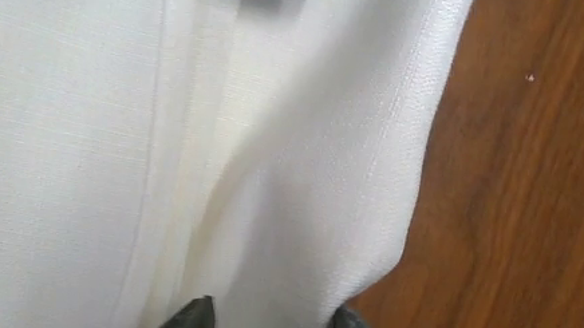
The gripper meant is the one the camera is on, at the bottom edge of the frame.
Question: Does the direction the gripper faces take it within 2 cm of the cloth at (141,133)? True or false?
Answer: False

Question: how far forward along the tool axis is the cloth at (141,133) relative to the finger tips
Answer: 4.8 cm

